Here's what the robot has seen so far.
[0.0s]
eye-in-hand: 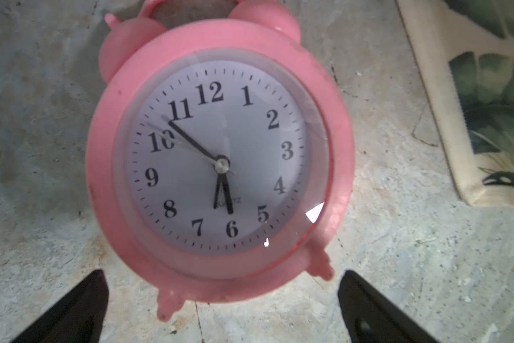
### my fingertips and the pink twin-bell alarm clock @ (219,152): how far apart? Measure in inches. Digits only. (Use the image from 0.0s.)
1.8

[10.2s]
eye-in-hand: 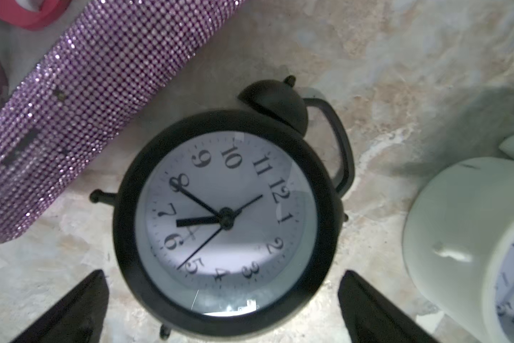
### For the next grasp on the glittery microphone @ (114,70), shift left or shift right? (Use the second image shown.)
left

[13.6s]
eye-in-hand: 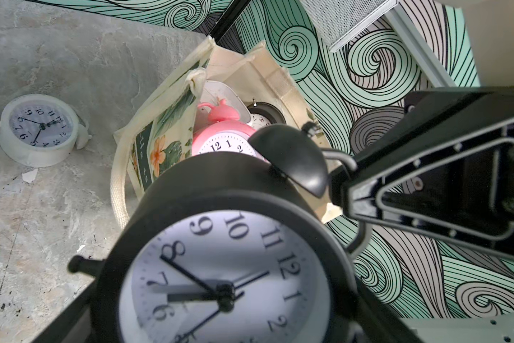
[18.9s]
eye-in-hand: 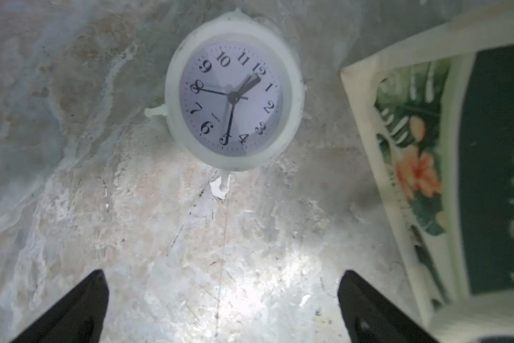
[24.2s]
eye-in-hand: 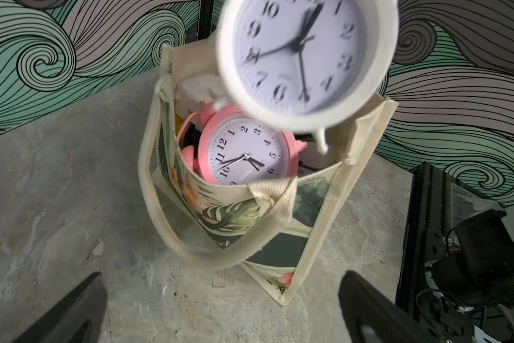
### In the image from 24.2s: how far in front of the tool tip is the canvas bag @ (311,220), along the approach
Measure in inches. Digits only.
4.6

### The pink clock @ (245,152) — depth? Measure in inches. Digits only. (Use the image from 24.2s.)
10.2

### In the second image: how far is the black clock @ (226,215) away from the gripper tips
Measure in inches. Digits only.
0.9

